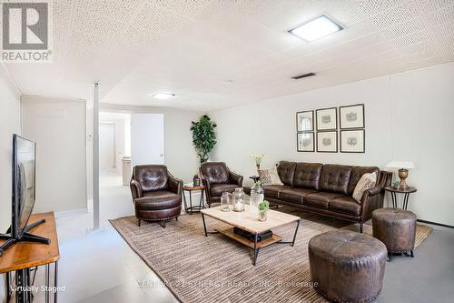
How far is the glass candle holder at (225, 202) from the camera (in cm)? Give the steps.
Opposite edges: (226, 191), (226, 211)
Real span ≈ 26.6 cm
Span in pixels = 211 - 191 = 20 px
Focal length ≈ 240 px
Depth = focal length × real span / span in pixels = 240 × 26.6 / 20 = 319.2 cm
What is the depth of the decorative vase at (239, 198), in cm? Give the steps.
Opposite edges: (238, 187), (238, 211)
Real span ≈ 32.7 cm
Span in pixels = 211 - 187 = 24 px
Depth = focal length × real span / span in pixels = 240 × 32.7 / 24 = 327.0 cm
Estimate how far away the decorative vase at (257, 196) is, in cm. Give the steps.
Opposite edges: (257, 185), (257, 211)
Real span ≈ 33.9 cm
Span in pixels = 211 - 185 = 26 px
Depth = focal length × real span / span in pixels = 240 × 33.9 / 26 = 312.9 cm
